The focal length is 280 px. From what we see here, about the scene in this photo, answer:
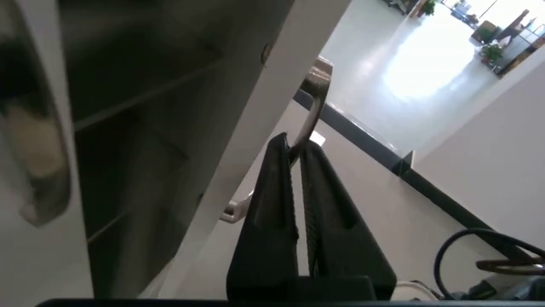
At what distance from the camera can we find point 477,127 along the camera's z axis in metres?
1.24

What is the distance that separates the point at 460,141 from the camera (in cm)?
129.5

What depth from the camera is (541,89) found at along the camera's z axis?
3.540ft

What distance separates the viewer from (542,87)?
3.529 feet

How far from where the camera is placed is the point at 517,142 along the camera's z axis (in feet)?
3.82
